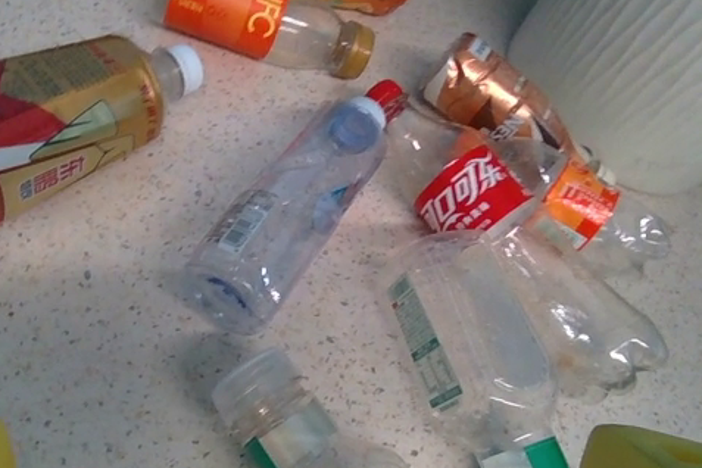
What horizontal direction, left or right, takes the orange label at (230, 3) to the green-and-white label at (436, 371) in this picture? right
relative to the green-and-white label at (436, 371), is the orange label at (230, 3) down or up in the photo up
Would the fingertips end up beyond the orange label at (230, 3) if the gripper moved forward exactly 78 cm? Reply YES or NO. YES
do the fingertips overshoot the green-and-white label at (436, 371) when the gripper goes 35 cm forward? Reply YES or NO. YES
